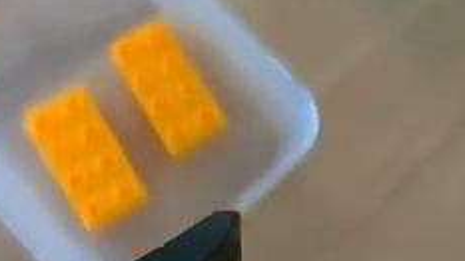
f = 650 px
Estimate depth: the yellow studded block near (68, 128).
Looks like 307 mm.
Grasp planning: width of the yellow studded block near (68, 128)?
Maybe 33 mm.
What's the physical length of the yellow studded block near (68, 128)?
Approximately 66 mm.
